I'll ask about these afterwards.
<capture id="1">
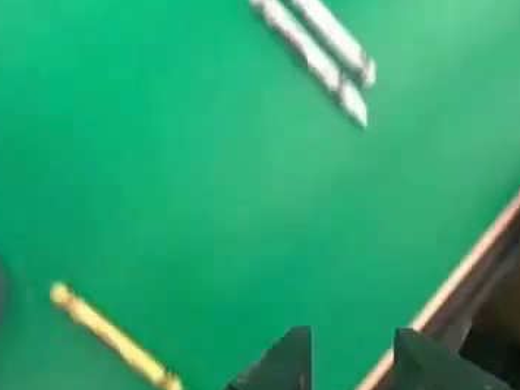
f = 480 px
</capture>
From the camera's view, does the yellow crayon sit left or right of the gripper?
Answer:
left
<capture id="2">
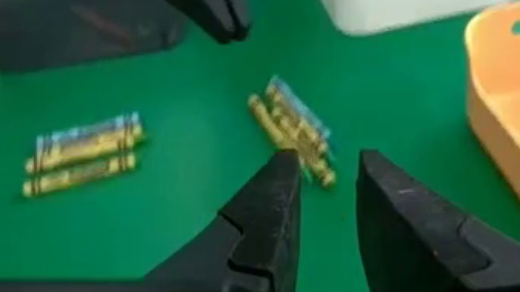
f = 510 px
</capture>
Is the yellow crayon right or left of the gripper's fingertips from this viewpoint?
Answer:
left
